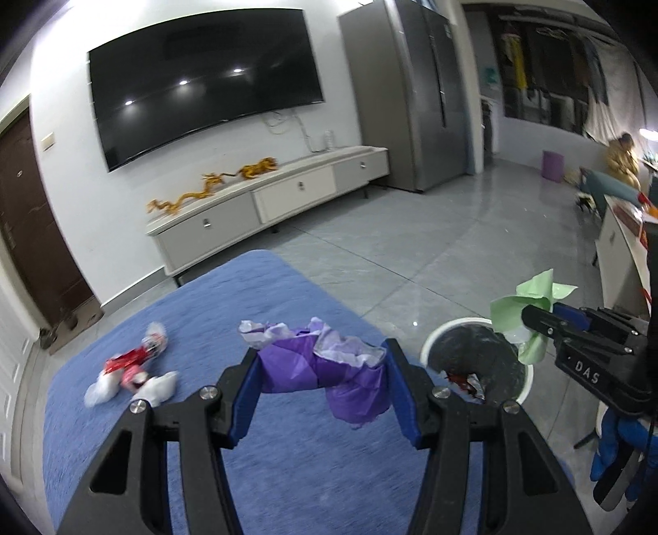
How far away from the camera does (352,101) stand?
5.767ft

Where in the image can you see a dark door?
[29,231]

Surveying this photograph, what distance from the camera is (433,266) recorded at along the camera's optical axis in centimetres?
108.1

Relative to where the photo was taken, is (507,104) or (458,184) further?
(507,104)

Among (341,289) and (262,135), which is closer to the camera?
(341,289)

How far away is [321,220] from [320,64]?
129.4 centimetres

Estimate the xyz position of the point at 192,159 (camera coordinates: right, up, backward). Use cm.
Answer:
(-80.8, 71.6, -125.8)

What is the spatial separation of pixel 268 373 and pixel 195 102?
1.606m

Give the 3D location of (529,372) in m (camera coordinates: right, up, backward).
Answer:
(0.387, -0.180, -0.336)

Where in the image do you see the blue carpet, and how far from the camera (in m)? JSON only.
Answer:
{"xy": [263, 465], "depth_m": 0.162}

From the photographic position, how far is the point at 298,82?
4.482 feet

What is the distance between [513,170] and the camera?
226.6 centimetres

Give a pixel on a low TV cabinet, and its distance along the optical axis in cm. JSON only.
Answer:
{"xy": [272, 202], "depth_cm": 143.6}

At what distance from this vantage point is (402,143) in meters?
1.674

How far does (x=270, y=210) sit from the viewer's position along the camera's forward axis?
1450 millimetres

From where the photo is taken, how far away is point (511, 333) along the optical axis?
0.172 m

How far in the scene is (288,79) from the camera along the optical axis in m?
1.314

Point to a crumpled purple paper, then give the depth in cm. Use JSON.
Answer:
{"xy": [325, 368], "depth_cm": 9.4}

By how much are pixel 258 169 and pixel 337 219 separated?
24.42 inches

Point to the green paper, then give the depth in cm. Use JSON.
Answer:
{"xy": [506, 315], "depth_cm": 17.0}

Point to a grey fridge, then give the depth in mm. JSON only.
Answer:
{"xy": [415, 95], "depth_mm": 1355}

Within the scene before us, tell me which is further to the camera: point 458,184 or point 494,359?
point 458,184

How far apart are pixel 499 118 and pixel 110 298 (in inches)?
185.65
